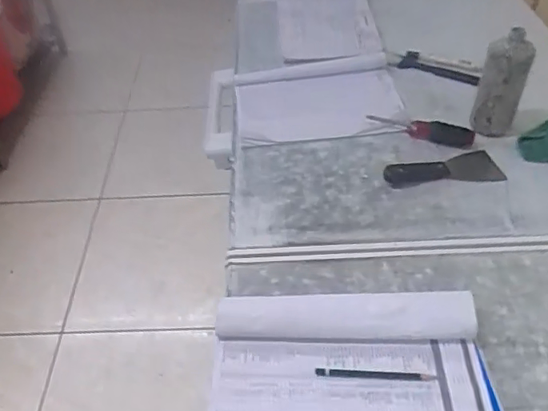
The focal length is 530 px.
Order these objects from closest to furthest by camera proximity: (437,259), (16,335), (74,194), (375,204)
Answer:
1. (437,259)
2. (375,204)
3. (16,335)
4. (74,194)

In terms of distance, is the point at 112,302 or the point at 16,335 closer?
the point at 16,335

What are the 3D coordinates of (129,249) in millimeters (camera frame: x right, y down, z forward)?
(-568, 174, 2066)

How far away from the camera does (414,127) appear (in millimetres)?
920

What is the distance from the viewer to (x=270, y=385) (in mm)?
598

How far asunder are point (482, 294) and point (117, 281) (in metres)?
1.621

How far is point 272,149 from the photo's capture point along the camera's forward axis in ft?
2.994

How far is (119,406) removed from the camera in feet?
4.915

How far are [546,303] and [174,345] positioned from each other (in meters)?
1.138

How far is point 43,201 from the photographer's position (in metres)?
2.177

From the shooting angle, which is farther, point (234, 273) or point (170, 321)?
point (170, 321)

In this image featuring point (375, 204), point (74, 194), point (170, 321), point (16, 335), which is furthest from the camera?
point (74, 194)

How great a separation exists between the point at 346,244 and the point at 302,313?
15.2 cm

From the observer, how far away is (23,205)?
2160 mm

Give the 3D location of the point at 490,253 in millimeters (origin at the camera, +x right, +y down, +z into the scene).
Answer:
(294, 65, 742)

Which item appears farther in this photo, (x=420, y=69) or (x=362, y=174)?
(x=420, y=69)

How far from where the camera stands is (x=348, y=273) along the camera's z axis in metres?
0.715

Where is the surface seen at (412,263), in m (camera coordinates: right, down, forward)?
(0.185, 0.078, 0.724)

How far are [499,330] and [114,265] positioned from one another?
1.676 meters

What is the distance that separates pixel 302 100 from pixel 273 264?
1.569 ft

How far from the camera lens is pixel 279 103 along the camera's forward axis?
1108 mm

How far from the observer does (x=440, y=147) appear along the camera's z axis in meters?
0.901

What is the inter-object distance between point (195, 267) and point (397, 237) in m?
1.307
